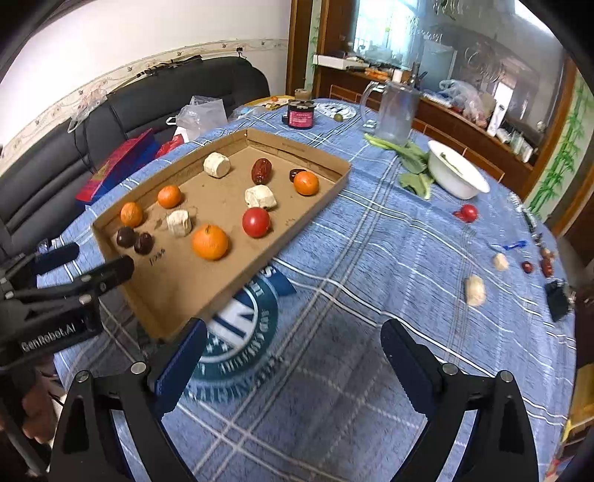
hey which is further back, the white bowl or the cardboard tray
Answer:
the white bowl
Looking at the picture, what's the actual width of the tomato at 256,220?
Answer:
approximately 30 mm
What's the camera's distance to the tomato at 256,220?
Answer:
approximately 229 mm
